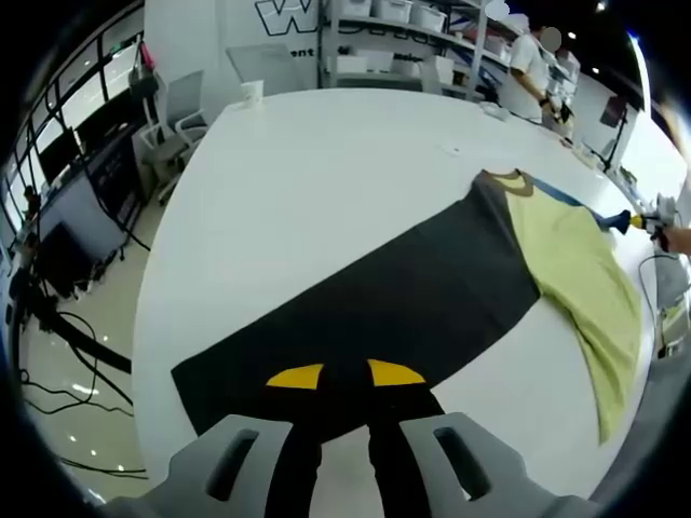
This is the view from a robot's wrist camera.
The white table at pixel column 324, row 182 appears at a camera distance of 0.268 meters.
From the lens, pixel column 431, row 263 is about 0.196 meters away.
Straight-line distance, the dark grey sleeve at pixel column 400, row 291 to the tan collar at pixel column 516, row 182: 0.327 meters.
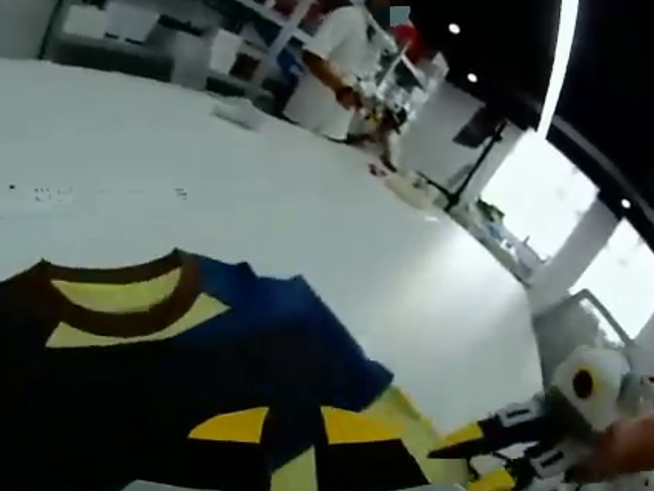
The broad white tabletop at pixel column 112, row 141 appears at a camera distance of 0.351 meters.
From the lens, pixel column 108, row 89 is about 0.502 meters away.
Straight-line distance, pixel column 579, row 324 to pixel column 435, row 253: 0.668 meters.
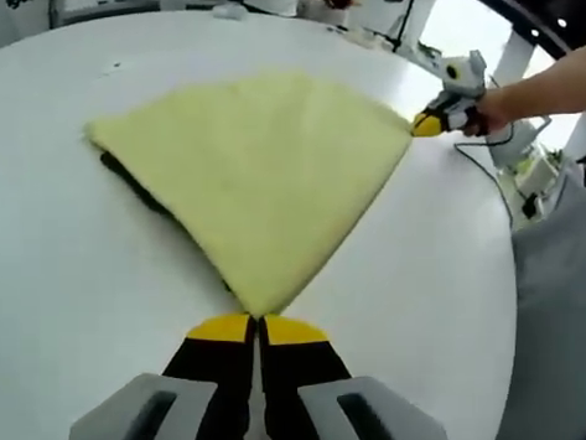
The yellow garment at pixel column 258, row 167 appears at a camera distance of 0.191 meters.
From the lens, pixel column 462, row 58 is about 0.295 meters away.
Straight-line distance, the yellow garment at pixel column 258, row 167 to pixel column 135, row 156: 0.093 meters.
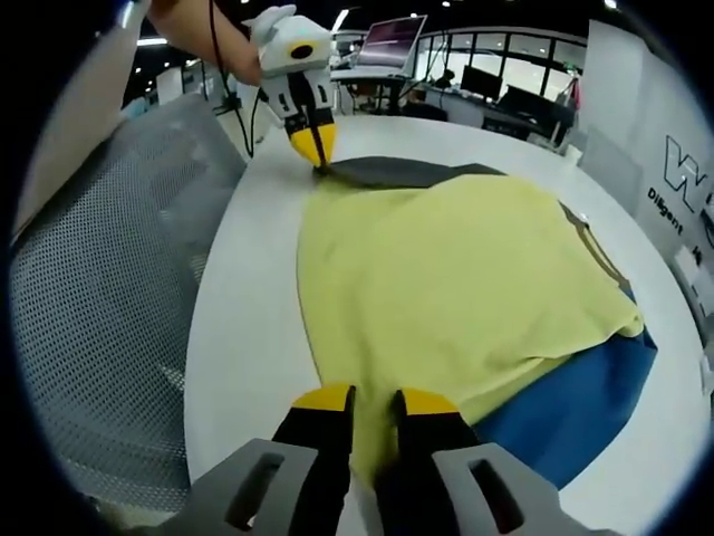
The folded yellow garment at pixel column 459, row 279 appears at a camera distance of 0.175 meters.
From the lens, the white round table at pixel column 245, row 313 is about 0.148 meters away.
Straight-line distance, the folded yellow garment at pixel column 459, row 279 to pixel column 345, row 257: 0.091 meters.
